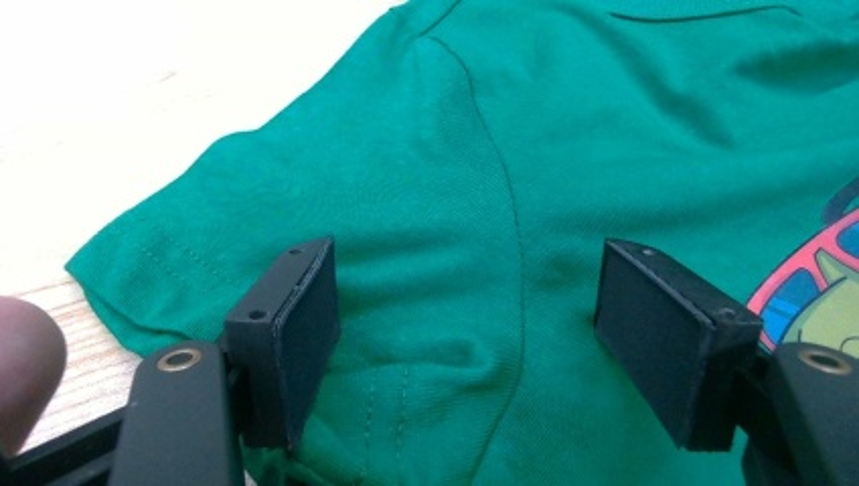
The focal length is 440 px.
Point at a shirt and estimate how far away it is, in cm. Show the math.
Location: (487, 183)
Opposite edges: (88, 243), (801, 243)
Apparent size = 801 − 88 = 713 px
True size ≈ 17.2 cm
Depth = focal length × true size ÷ apparent size = 440 × 17.2 ÷ 713 = 10.6 cm
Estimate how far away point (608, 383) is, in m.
0.088
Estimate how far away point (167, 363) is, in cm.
6.2
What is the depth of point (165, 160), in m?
0.134
